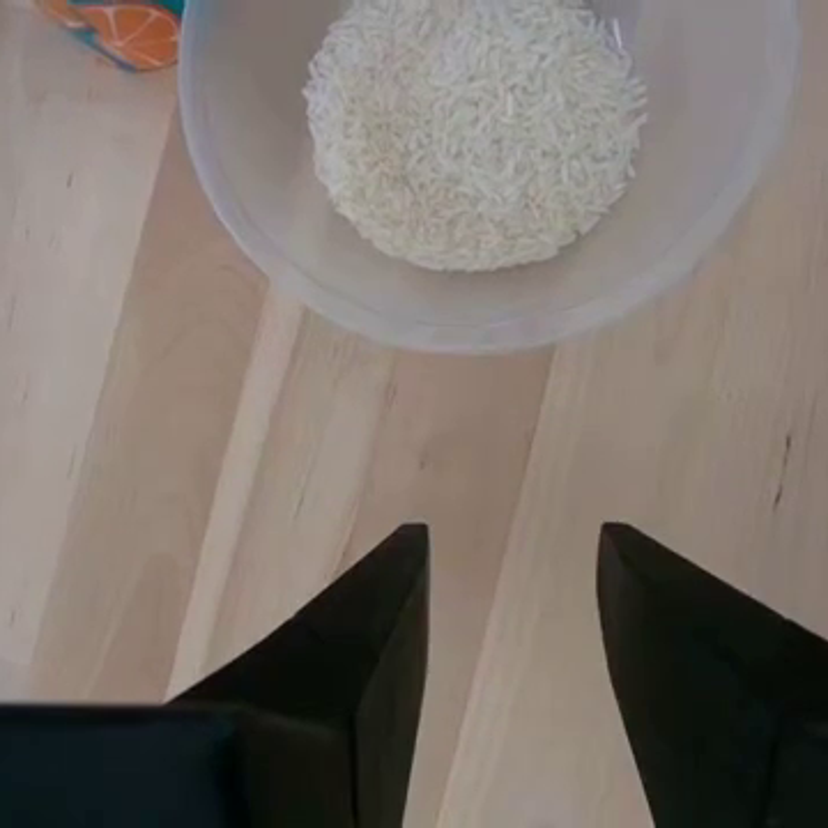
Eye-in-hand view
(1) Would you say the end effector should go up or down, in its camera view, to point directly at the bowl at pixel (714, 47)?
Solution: up
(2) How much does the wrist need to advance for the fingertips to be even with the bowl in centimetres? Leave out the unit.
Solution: 12.7
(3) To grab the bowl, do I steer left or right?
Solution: right
